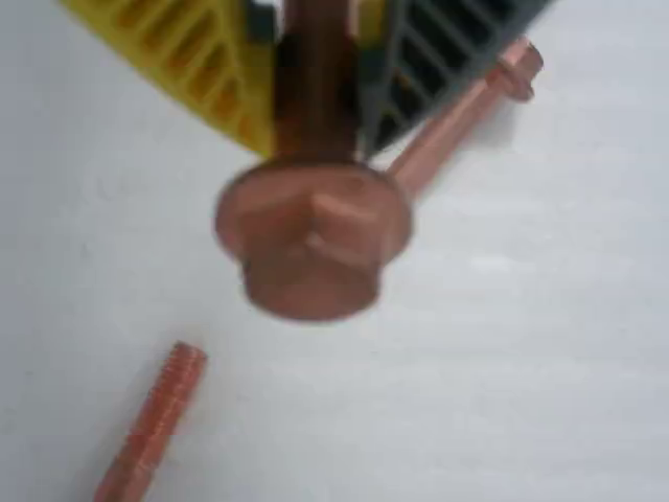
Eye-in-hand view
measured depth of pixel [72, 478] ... 24.9 cm.
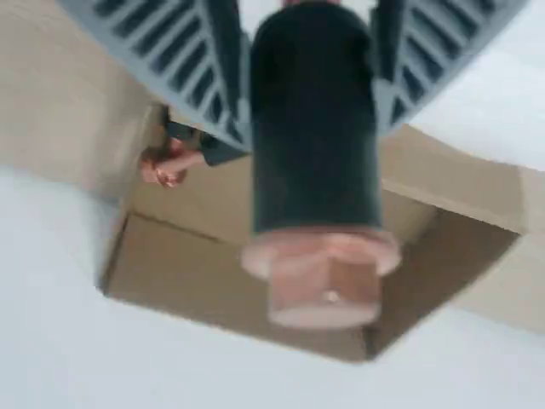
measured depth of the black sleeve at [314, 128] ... 10.4 cm.
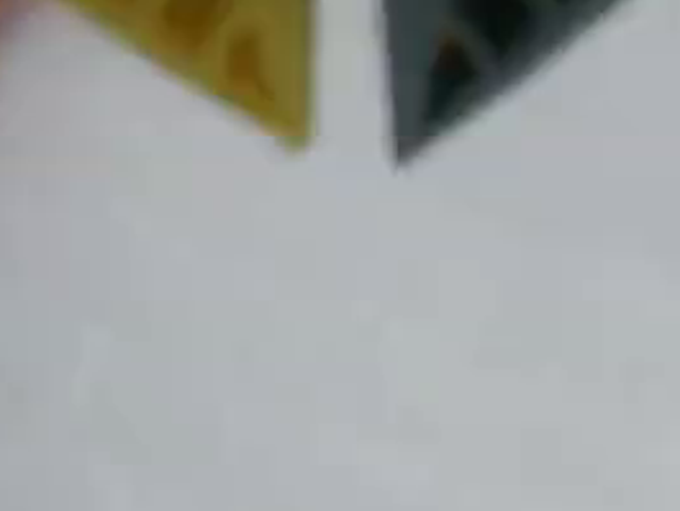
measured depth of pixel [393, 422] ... 22.9 cm.
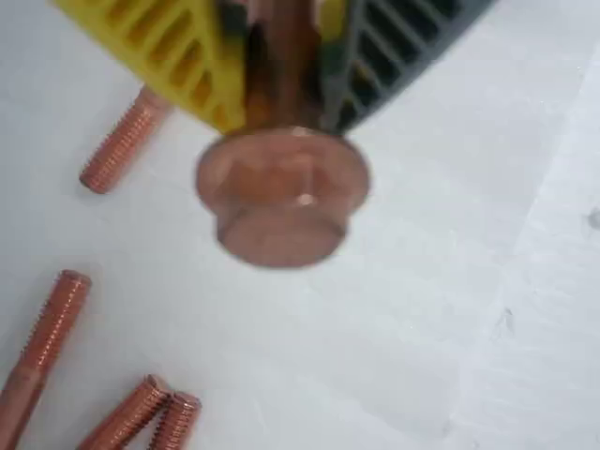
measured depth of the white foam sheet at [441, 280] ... 23.5 cm.
